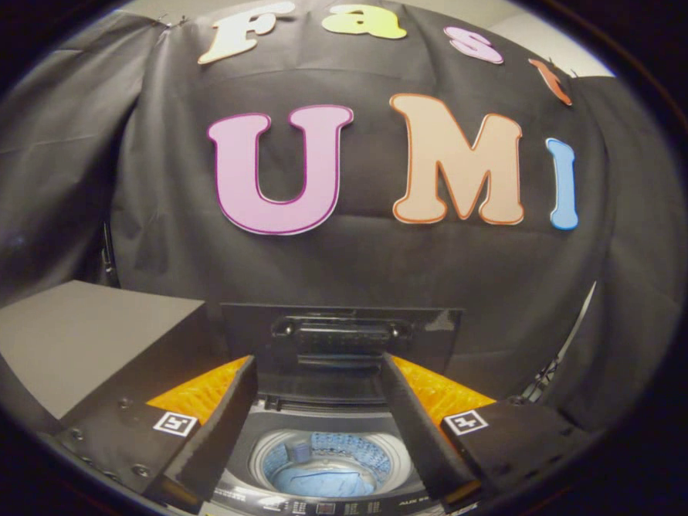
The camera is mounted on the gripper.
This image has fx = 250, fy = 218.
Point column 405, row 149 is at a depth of 43.7 centimeters.
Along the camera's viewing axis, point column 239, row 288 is 52.4 centimeters out.
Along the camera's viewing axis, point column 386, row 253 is 49.6 centimeters out.
